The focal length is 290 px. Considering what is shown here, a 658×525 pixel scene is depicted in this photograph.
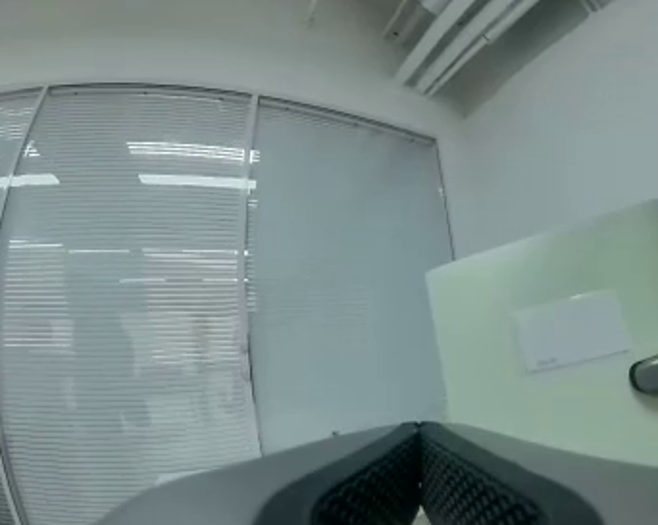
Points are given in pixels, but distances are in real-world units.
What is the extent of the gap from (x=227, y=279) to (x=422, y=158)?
4.182ft

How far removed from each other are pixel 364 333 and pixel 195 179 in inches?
38.77

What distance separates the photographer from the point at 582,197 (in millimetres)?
1039

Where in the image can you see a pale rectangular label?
[572,327]

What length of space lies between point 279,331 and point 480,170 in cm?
155.7

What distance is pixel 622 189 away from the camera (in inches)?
33.53

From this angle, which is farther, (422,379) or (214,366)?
(422,379)

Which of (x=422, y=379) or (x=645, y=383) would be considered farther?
(x=422, y=379)

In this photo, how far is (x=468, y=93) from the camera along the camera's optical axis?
1884 millimetres

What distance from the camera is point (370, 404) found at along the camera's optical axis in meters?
1.186

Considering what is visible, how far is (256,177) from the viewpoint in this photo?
134.4 cm

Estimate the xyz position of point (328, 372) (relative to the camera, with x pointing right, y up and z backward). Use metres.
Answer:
(-0.019, -0.454, -1.188)

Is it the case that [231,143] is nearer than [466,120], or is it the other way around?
[231,143]

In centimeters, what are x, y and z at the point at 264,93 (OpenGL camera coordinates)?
(-36.5, 85.3, -144.8)

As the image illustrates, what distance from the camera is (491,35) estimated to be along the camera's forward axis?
1316 millimetres

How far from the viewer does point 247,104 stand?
142.2 centimetres

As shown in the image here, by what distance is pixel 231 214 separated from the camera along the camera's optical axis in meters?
1.264

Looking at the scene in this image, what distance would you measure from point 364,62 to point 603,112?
1485mm
